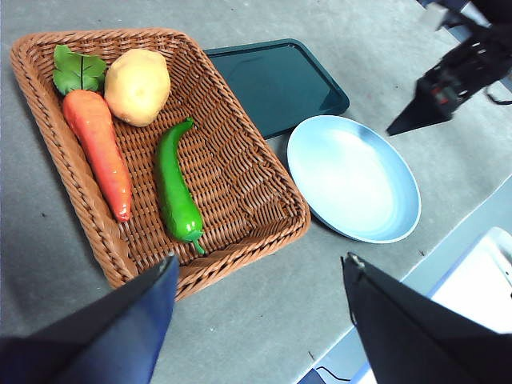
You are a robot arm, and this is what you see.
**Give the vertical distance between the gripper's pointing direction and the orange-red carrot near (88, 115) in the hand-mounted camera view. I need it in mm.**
Up by 20 mm.

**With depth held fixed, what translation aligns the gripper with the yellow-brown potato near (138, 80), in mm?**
Left by 121 mm, up by 49 mm.

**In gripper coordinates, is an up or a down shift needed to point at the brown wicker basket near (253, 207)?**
Down.

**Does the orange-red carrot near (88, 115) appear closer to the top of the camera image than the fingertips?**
Yes.

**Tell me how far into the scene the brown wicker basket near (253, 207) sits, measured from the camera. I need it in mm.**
387 mm.

